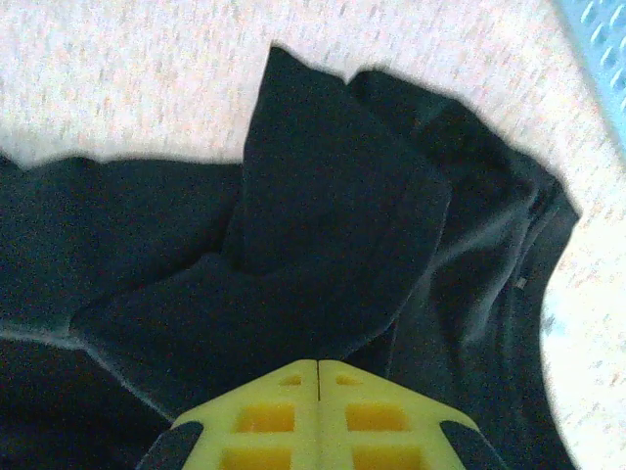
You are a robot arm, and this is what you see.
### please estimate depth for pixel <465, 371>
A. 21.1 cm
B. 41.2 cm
A

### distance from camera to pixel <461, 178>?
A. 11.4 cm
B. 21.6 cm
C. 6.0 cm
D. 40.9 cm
B

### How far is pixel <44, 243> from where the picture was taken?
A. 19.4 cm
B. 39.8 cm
A

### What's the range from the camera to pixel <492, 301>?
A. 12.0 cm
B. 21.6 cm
B

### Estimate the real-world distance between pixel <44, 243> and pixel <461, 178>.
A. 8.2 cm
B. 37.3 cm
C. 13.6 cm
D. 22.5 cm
D

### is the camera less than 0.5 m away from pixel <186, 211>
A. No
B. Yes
B

